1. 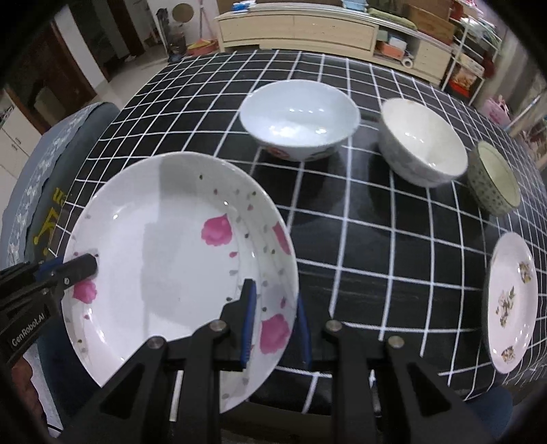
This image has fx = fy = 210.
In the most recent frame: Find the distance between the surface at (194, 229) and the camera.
5.9 in
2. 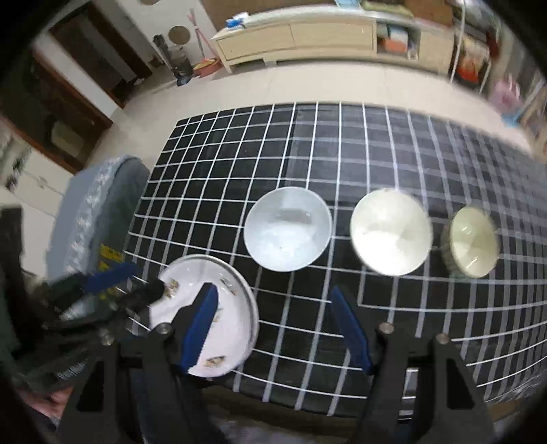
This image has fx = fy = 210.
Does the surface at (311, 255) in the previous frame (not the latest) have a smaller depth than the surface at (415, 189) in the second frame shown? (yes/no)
yes
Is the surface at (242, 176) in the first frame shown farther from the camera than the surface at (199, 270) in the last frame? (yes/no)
no
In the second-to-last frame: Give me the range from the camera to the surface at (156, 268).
5.6 in
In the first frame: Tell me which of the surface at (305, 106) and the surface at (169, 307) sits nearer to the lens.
the surface at (169, 307)
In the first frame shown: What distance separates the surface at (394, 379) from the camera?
1.9 in
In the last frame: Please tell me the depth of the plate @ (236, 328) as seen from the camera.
11.2 in
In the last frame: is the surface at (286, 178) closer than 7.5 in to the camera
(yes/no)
no
